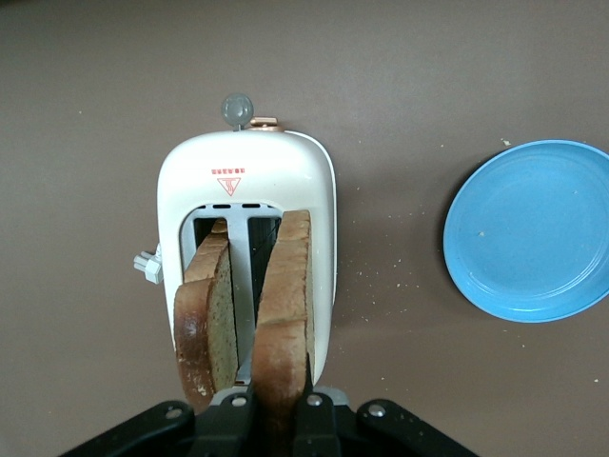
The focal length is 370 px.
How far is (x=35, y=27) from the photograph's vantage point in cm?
39.9

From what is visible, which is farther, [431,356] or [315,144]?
[431,356]

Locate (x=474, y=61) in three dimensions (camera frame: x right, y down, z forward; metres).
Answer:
(0.170, -0.175, 0.373)

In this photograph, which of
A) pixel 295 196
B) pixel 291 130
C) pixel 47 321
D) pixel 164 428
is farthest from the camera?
pixel 47 321

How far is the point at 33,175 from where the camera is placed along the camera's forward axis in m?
0.44

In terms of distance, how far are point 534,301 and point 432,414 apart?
0.635 ft

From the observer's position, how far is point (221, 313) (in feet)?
0.82

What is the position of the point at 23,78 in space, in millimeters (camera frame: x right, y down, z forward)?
(-322, -174, 414)

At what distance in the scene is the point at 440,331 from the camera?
446mm

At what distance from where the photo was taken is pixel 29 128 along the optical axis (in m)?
0.43

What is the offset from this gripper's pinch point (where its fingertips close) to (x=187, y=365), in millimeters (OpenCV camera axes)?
(-59, 15, 49)

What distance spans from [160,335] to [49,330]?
0.15 m

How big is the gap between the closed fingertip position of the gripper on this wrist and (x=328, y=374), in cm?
33.2

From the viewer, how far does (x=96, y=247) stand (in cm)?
45.6

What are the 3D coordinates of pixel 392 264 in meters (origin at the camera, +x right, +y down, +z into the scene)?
(0.099, 0.037, 0.431)

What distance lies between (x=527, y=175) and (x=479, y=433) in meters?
0.33

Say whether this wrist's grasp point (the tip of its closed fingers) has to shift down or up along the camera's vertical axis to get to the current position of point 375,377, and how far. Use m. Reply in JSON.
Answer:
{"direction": "down", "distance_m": 0.122}

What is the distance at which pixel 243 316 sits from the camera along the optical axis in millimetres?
289

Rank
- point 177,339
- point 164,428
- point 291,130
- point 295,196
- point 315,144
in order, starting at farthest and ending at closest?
1. point 291,130
2. point 315,144
3. point 295,196
4. point 177,339
5. point 164,428

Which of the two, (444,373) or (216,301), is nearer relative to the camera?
(216,301)

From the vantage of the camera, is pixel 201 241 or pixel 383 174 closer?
pixel 201 241

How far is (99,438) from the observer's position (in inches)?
3.89

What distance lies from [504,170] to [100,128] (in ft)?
1.48

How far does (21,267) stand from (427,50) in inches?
21.74

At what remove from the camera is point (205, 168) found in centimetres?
25.8

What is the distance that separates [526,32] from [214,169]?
0.34 metres

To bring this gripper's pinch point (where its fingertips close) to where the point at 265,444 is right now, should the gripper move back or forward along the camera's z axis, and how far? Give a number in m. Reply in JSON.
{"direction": "back", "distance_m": 0.045}
